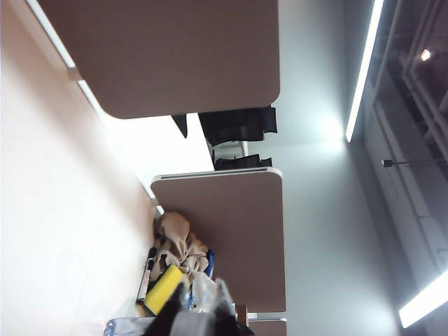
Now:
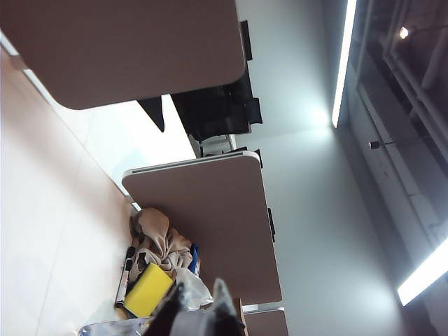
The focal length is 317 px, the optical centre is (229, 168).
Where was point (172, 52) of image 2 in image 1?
[216, 76]
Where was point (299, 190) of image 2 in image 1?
[307, 202]
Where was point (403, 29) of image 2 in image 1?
[425, 50]
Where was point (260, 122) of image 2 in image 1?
[275, 131]
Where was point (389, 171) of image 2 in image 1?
[400, 190]
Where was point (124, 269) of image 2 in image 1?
[146, 268]
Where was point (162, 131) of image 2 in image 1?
[185, 136]
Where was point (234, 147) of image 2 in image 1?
[246, 153]
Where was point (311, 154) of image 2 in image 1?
[322, 167]
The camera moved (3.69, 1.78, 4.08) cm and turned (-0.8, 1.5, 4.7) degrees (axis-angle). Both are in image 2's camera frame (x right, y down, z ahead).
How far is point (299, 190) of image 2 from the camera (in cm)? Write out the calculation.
Match in image 1: (307, 202)
Lens distortion: small
Without the rotation = (307, 202) rotated by (0.8, -1.5, -4.7) degrees = (300, 191)
Shift in x = 300 − 299 = 1 px, too small to triangulate
Depth by eye ≈ 561.3 cm
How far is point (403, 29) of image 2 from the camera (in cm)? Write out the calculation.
Match in image 1: (425, 50)
Lens distortion: small
Without the rotation = (425, 50) rotated by (0.8, -1.5, -4.7) degrees = (404, 32)
Shift in y = 32 − 29 = 3 px, too small to triangulate
Depth by eye ≈ 298.6 cm
